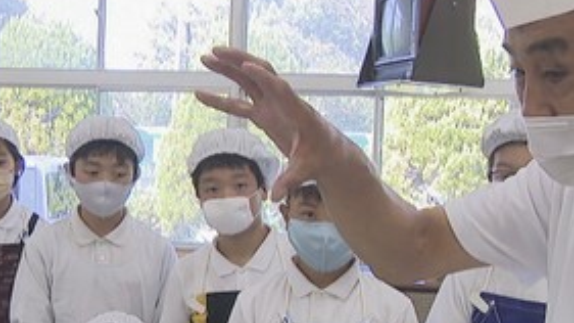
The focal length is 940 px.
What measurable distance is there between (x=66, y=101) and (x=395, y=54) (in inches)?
188

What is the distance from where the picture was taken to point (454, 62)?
3.14m

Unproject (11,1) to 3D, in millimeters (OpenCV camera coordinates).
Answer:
(-2194, -1268, 7663)

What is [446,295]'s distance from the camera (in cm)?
241

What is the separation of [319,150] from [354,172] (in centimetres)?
6

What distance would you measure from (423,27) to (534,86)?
7.00 feet

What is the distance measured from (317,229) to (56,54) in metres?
5.69

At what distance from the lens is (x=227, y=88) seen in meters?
7.10

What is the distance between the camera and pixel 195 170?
9.13ft

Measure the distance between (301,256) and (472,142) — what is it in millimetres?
5024

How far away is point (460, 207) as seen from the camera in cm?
128

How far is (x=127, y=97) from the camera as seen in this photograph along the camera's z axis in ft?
24.6

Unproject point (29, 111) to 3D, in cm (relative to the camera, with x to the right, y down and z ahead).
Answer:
(-206, -39, 762)

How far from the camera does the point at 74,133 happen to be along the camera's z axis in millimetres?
2871

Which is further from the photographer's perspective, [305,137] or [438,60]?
[438,60]

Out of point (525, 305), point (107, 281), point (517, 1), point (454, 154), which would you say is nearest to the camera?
point (517, 1)

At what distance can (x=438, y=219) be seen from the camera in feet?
4.29

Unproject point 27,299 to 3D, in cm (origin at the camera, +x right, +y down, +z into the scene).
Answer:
(-74, 40, 268)

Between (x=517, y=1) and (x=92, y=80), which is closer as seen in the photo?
(x=517, y=1)

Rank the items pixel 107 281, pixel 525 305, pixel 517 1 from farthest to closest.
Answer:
1. pixel 107 281
2. pixel 525 305
3. pixel 517 1

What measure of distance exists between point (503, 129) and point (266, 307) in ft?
2.76

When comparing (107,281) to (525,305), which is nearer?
(525,305)

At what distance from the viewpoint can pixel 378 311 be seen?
2276 millimetres
